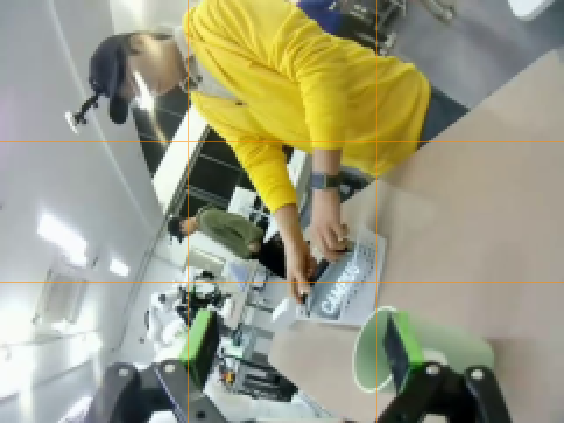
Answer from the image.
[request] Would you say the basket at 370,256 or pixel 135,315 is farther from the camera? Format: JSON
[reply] {"result": "pixel 135,315"}
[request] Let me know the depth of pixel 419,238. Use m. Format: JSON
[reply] {"result_m": 0.597}
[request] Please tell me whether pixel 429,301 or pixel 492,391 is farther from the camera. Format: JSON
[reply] {"result": "pixel 429,301"}
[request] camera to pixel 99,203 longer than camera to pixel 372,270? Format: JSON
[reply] {"result": true}
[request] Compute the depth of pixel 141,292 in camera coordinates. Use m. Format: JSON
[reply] {"result_m": 5.696}
